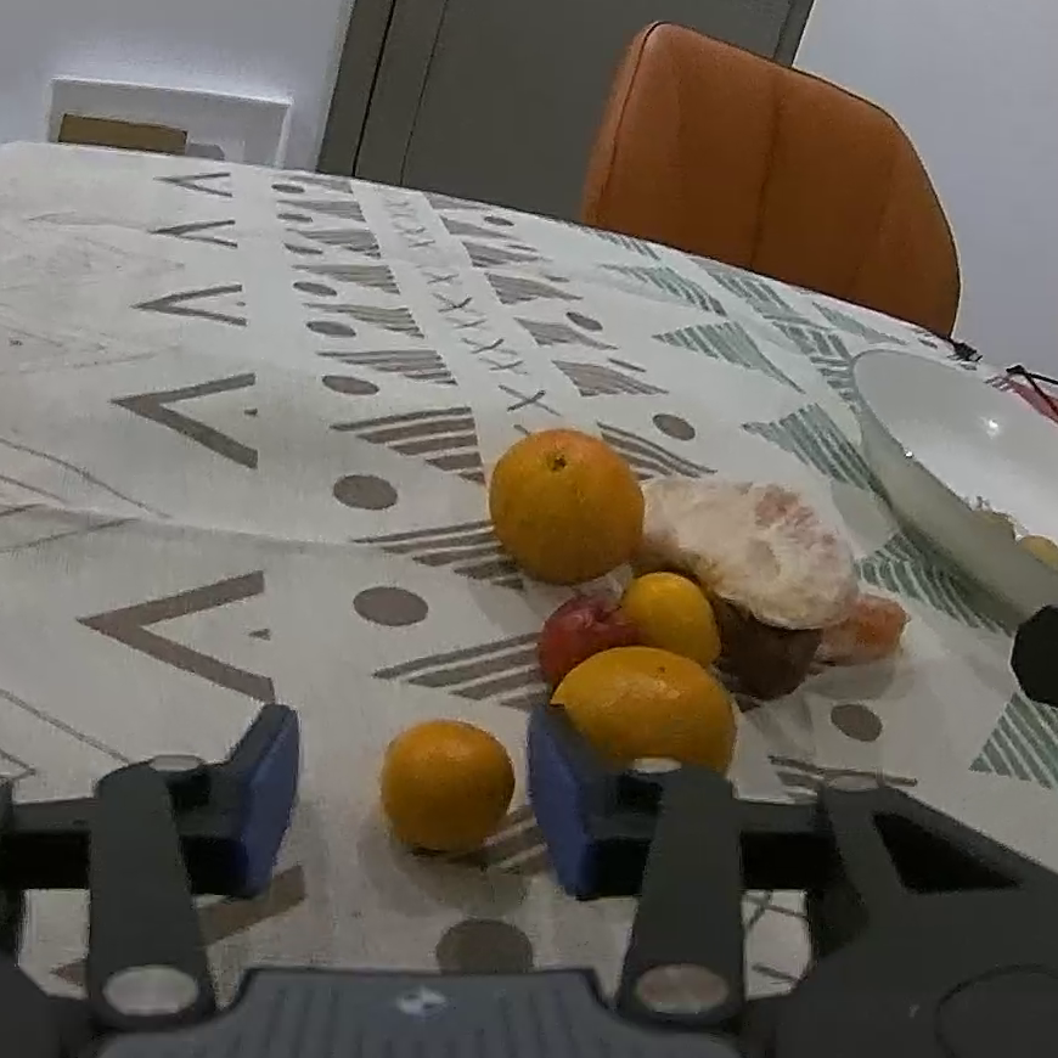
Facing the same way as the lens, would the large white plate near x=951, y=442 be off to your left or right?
Right

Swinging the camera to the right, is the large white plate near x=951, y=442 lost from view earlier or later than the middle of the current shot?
Later

